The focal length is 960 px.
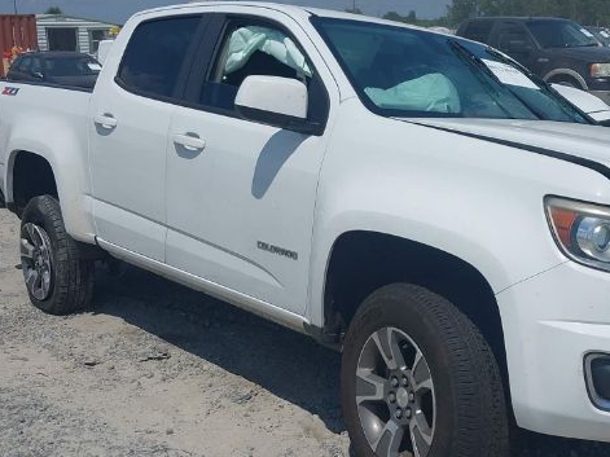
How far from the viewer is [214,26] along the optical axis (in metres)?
5.04

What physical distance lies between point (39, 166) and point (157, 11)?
156 cm

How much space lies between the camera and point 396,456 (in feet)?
12.2

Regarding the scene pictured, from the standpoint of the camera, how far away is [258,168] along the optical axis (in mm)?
4344

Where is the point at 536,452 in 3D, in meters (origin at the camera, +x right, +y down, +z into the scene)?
(1.04, 1.00, 4.27)

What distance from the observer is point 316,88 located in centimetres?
423

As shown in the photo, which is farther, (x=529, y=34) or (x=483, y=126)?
(x=529, y=34)

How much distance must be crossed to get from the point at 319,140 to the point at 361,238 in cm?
51

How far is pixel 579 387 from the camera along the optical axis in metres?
3.11

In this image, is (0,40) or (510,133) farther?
(0,40)

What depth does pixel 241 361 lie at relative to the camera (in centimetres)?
549

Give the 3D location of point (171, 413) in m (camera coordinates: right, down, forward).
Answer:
(-0.65, 0.91, 4.79)

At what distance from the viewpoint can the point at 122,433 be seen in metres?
4.59

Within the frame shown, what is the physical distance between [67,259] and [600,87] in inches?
438

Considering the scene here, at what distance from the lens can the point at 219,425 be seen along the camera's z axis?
465 cm

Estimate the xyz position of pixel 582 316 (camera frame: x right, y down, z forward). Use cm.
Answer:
(90, 29, 308)

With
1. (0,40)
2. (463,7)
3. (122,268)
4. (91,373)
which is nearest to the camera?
(91,373)

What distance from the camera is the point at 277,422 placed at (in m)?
4.66

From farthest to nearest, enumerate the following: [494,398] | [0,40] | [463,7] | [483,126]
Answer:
1. [463,7]
2. [0,40]
3. [483,126]
4. [494,398]

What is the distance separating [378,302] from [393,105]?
96 cm

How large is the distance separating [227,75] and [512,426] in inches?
92.7

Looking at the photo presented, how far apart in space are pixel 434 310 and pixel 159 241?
203cm

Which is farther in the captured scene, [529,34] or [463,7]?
[463,7]
